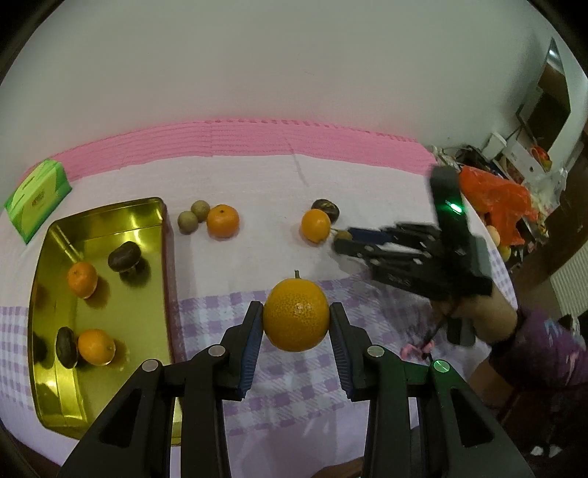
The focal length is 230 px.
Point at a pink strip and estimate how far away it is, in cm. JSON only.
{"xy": [221, 136], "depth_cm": 41.3}
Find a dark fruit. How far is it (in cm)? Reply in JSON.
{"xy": [323, 204], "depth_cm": 32.4}
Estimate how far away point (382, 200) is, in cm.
40.4
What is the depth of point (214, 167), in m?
0.353
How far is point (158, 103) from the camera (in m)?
0.359
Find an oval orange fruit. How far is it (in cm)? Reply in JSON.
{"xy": [297, 306], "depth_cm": 10.2}
